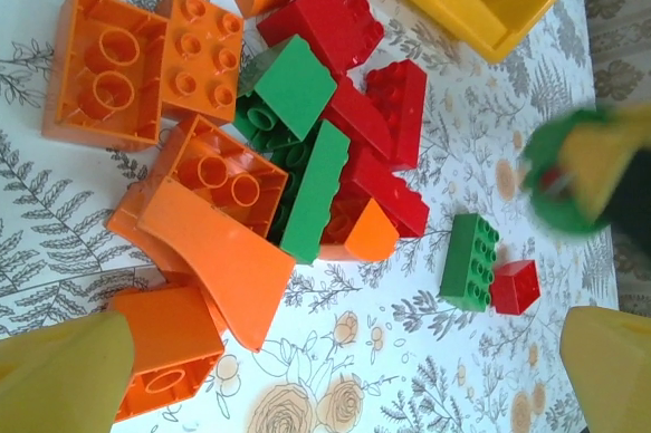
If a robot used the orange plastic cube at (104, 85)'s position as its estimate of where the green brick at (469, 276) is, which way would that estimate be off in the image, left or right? left
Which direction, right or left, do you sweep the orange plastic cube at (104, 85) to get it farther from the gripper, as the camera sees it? left
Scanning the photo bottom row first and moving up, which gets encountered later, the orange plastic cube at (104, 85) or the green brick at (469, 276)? the orange plastic cube
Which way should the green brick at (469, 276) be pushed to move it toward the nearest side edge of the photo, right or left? right
